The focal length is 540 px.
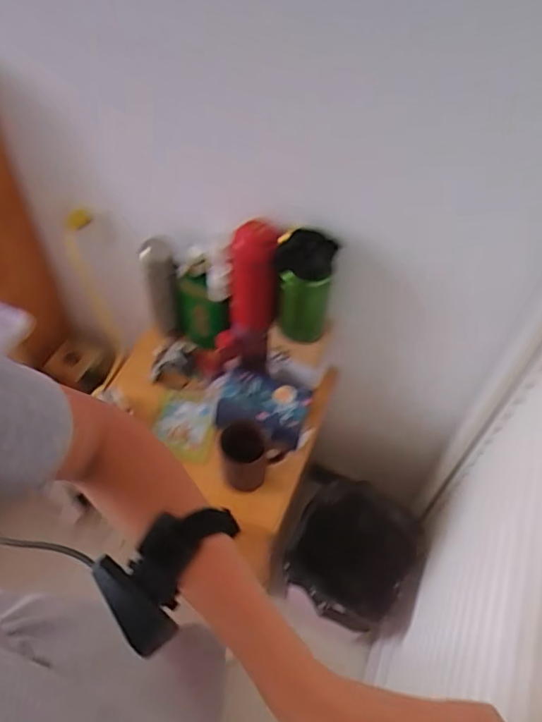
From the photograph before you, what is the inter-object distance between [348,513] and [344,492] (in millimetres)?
44

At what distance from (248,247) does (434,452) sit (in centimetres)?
54.9

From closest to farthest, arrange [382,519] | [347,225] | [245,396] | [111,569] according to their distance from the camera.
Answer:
[111,569] → [347,225] → [245,396] → [382,519]

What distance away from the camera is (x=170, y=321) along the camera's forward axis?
1084mm

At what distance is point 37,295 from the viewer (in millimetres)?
1089

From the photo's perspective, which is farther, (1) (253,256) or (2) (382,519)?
(2) (382,519)

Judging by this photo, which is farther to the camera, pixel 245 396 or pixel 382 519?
pixel 382 519

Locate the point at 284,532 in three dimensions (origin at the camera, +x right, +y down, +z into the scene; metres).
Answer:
(0.028, 0.373, 1.169)

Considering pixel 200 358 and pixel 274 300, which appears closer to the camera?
pixel 274 300

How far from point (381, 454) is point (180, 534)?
2.779 ft

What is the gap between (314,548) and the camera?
113.7 centimetres

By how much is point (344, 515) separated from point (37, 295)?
2.555 feet

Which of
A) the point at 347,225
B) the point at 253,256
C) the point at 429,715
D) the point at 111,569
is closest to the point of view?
the point at 429,715

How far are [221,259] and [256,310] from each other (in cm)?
11.1

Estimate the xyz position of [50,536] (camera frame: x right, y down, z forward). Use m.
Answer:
(-0.540, 0.431, 1.319)

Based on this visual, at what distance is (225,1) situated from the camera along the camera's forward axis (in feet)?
1.438

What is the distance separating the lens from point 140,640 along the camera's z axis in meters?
0.356

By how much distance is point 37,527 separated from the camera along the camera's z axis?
131.8cm

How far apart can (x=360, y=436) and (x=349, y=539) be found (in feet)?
0.702

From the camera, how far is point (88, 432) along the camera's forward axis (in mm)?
388

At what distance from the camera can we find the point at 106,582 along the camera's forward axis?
38.0 cm

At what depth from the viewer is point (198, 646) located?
110.1cm

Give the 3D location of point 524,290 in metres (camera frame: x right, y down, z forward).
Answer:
(0.357, -0.100, 0.758)
